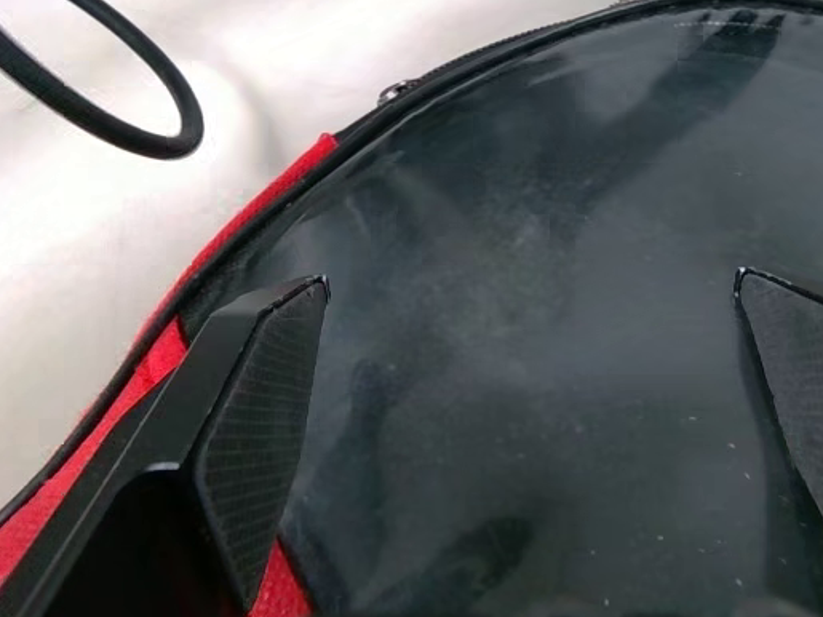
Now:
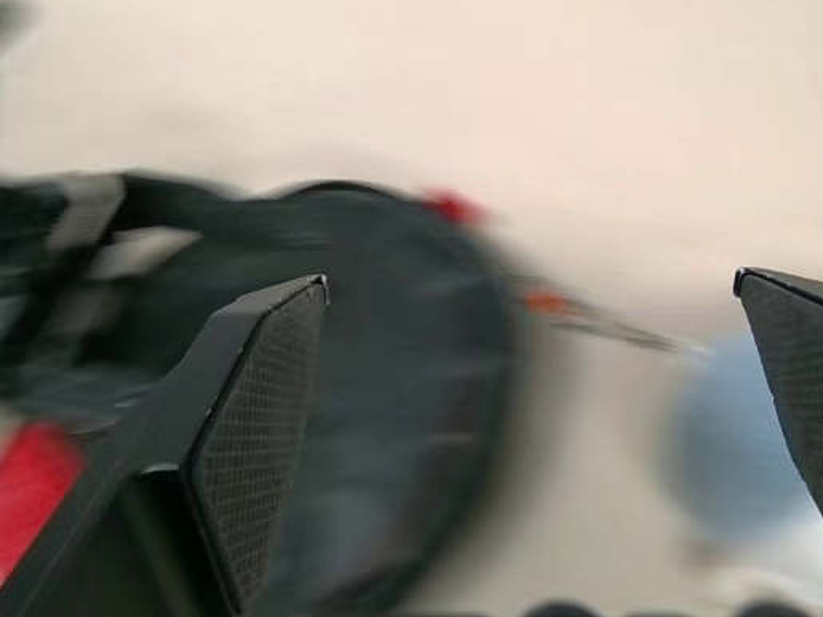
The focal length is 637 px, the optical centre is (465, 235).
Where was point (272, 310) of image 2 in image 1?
on the gripper
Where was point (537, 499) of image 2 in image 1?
out of view
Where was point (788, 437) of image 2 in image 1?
on the gripper
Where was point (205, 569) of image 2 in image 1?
on the gripper
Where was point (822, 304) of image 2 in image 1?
on the gripper
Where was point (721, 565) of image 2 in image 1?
out of view
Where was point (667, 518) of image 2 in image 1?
out of view
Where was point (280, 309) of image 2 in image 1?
on the gripper
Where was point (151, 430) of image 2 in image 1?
on the gripper
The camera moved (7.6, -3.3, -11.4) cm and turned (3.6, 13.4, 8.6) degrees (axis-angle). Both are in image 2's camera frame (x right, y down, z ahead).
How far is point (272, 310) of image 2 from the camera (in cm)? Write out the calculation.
Same point in image 1: it moves with the camera, so can't triangulate
Depth by eye ~ 8.3 cm
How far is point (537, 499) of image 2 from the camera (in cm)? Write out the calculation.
Same point in image 1: out of view, so can't triangulate
Depth by eye ~ 18.9 cm
